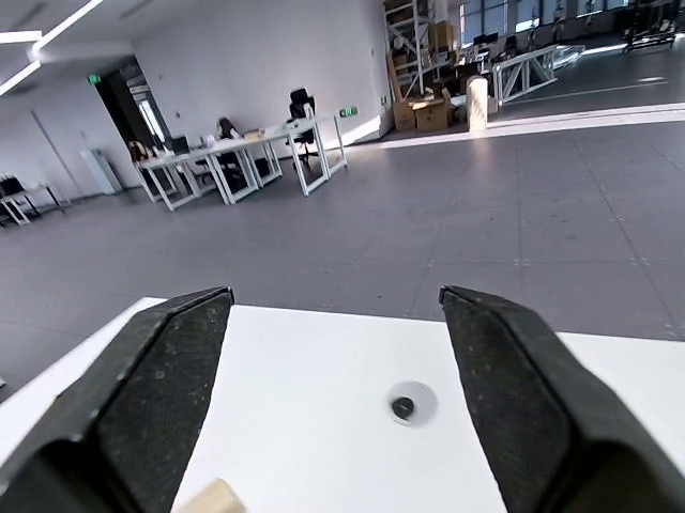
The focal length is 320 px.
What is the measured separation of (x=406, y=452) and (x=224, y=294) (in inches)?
11.81

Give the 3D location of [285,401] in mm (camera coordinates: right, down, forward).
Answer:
(-71, 162, 421)

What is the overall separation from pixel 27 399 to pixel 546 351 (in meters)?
0.810

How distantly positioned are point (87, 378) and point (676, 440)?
0.411m

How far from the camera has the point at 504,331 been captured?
0.220 ft

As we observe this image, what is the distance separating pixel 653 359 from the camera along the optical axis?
0.333 metres

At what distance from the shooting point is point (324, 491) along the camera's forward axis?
1.026 feet

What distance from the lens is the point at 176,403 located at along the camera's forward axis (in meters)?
0.070

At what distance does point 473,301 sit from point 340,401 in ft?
1.146

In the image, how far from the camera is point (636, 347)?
34.9 cm

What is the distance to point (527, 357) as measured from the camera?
0.060m

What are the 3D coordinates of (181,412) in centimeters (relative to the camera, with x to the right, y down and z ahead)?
(-3.5, 3.0, 7.2)

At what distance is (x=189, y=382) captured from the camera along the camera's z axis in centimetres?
7.5

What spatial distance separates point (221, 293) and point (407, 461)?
29.8cm

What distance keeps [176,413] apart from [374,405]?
1.116ft

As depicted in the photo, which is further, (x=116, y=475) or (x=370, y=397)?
(x=370, y=397)

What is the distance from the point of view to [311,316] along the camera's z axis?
1.830 feet

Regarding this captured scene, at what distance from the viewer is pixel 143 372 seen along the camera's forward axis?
2.41 inches

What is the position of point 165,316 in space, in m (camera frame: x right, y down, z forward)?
(-0.038, 0.009, 0.071)

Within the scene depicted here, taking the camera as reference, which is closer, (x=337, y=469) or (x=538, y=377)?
(x=538, y=377)
